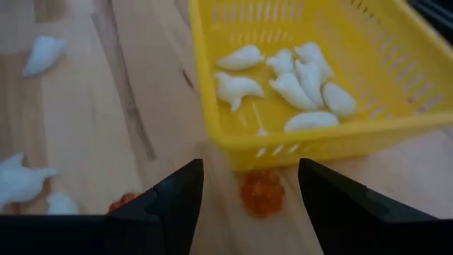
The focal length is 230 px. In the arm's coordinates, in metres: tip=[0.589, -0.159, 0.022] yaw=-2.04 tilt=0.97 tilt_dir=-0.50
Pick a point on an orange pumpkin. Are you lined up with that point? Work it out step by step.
Orange pumpkin: pixel (262, 193)
Spot straight below the gripper: (250, 167)
Gap right in the picture ≈ 0.008 m
Gap up in the picture ≈ -0.007 m
Picture right, in the arm's axes = (cos(yaw), sin(yaw)) = (cos(-2.04), sin(-2.04)) = (-0.452, -0.892)
Picture up, in the arm's axes = (-sin(yaw), cos(yaw)) = (0.892, -0.452)
Move = gap right × picture right + gap up × picture up = 0.008 × (-0.452, -0.892) + (-0.007) × (0.892, -0.452) = (-0.010, -0.004) m
New position = tip + move = (0.589, -0.159) + (-0.010, -0.004) = (0.579, -0.163) m
Length of the move = √((-0.010)² + (-0.004)²) = 0.011 m
Lined up (within 0.02 m)? 0.011 < 0.02, so yes
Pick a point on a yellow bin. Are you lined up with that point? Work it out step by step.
Yellow bin: pixel (396, 64)
Spot straight below the gripper: (250, 167)
Gap right in the picture ≈ 0.079 m
Gap up in the picture ≈ 0.051 m
Picture right, in the arm's axes = (cos(yaw), sin(yaw)) = (cos(-2.04), sin(-2.04)) = (-0.452, -0.892)
Picture up, in the arm's axes = (-sin(yaw), cos(yaw)) = (0.892, -0.452)
Move = gap right × picture right + gap up × picture up = 0.079 × (-0.452, -0.892) + 0.051 × (0.892, -0.452) = (0.010, -0.094) m
New position = tip + move = (0.589, -0.159) + (0.010, -0.094) = (0.599, -0.253) m
Length of the move = √(0.010² + (-0.094)²) = 0.095 m
Lined up (within 0.02 m)? 0.095 ≥ 0.02, so no
